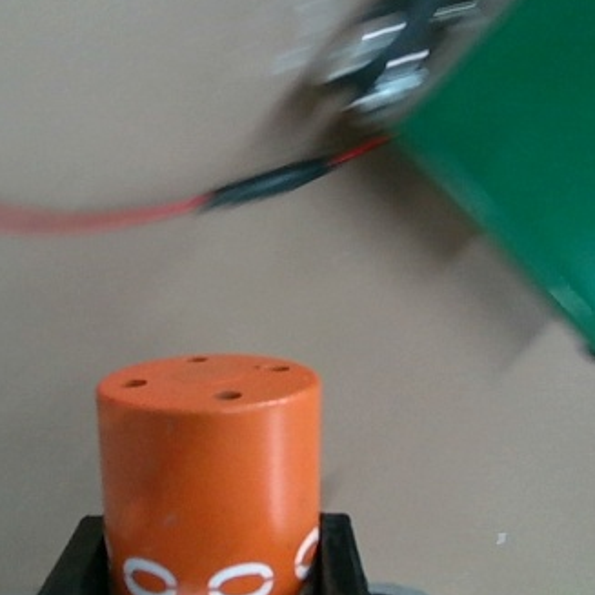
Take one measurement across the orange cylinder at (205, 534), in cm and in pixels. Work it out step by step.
Real size ~ 4.0 cm
Endpoints: (106, 534), (317, 534)
Apparent size = 317 - 106 = 211 px
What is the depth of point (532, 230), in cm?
27.2
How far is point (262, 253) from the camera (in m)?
0.32
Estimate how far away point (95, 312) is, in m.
0.30
